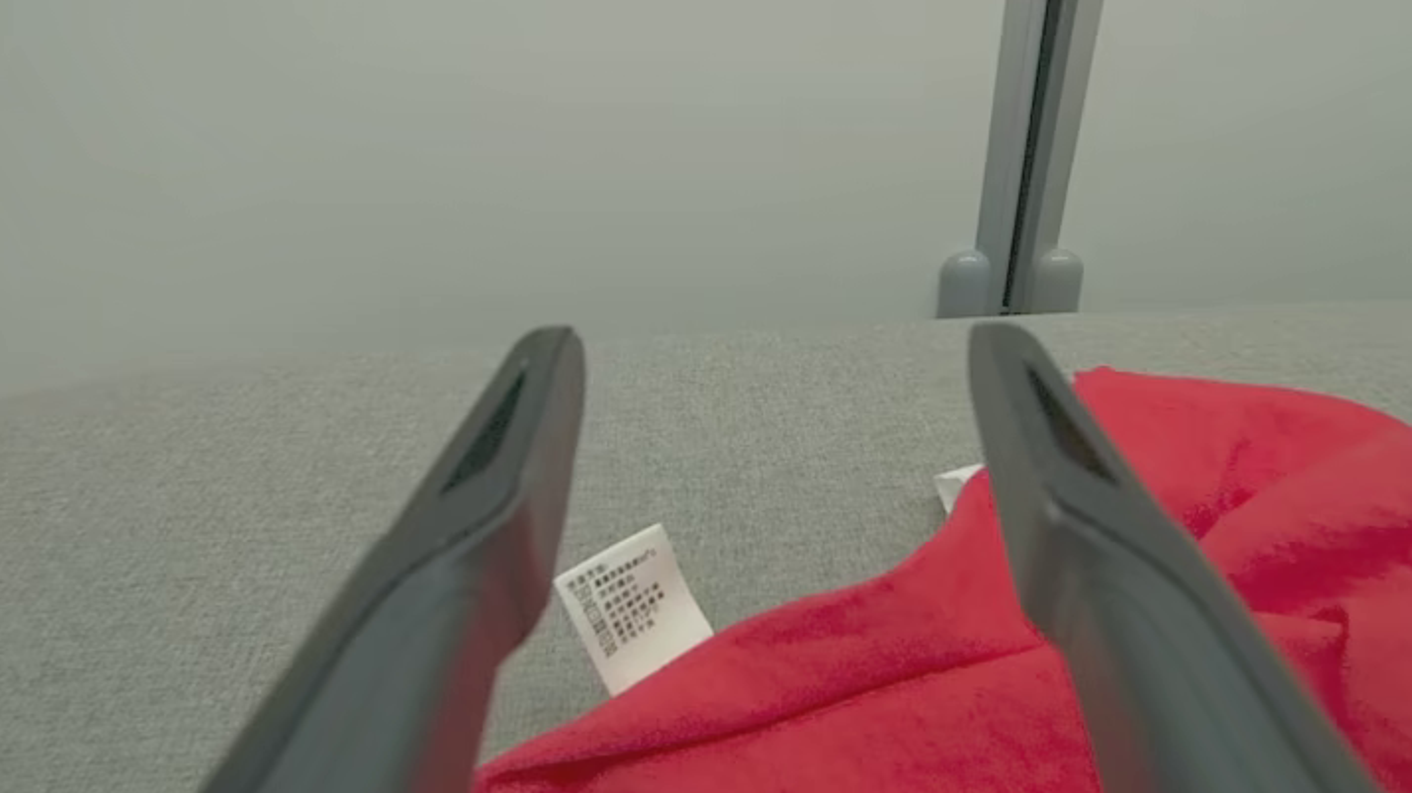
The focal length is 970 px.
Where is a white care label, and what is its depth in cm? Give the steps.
Position in the image: (627, 600)
Opposite edges: (579, 637), (685, 584)
Size in pixels = √((685 − 579)² + (637 − 584)²) = 119 px
Physical size ≈ 2.5 cm
Distance = focal length × physical size ÷ size in pixels = 970 × 2.5 ÷ 119 = 20.4 cm
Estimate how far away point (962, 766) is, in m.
0.202
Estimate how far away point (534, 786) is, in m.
0.201
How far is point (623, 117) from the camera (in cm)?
68.4
